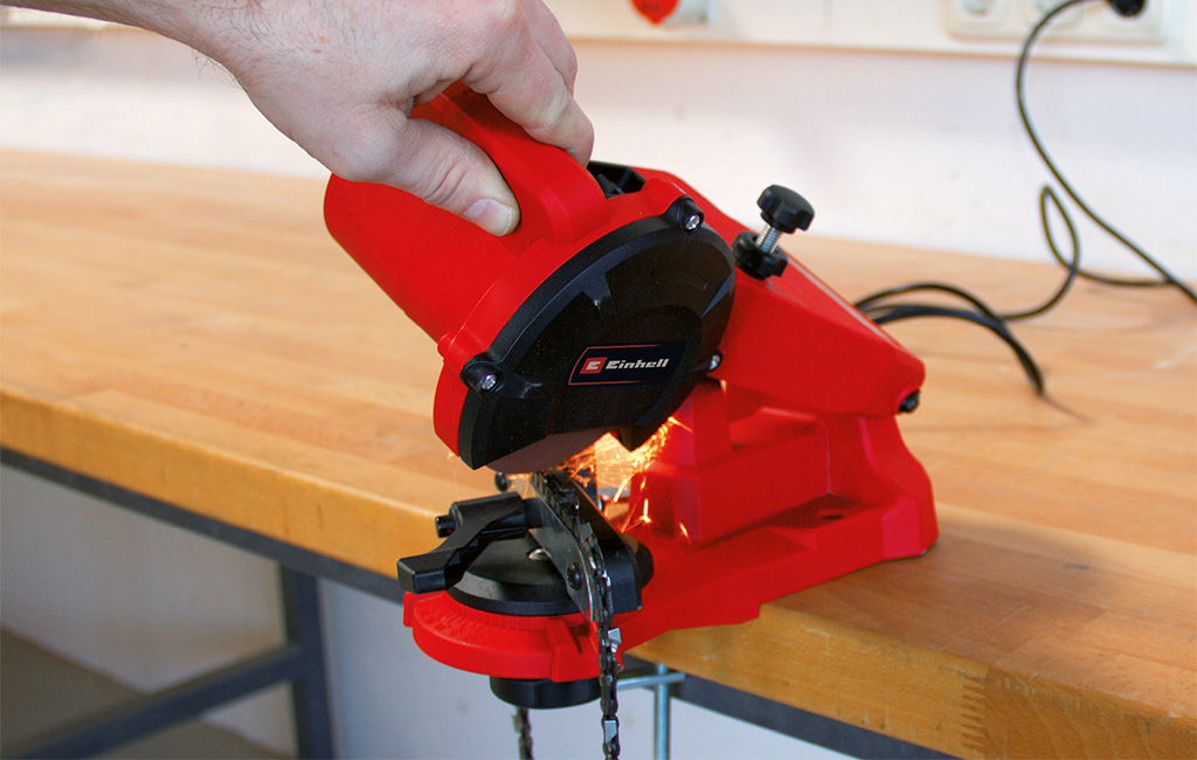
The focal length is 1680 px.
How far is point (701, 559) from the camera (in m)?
0.650
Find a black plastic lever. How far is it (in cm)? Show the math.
Position in the image: (464, 540)
Edge pixels: (402, 587), (524, 499)
Span in pixels = √((524 - 402)² + (587 - 499)²) = 150 px
Real span ≈ 5.6 cm
Distance = focal length · real span / span in pixels = 1680 · 5.6 / 150 = 62.7 cm
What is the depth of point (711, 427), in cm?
66.4
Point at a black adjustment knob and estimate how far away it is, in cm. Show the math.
Position in the image: (777, 225)
Edge pixels: (748, 274), (794, 192)
Span in pixels = √((794 - 748)² + (274 - 192)²) = 94 px
Real span ≈ 3.6 cm
Distance = focal length · real span / span in pixels = 1680 · 3.6 / 94 = 64.3 cm
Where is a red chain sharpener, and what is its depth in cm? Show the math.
Position in the image: (641, 364)
Edge pixels: (334, 178), (865, 565)
Span in pixels = √((865 - 334)² + (565 - 178)²) = 657 px
Real span ≈ 24.3 cm
Distance = focal length · real span / span in pixels = 1680 · 24.3 / 657 = 62.1 cm
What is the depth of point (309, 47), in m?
0.562
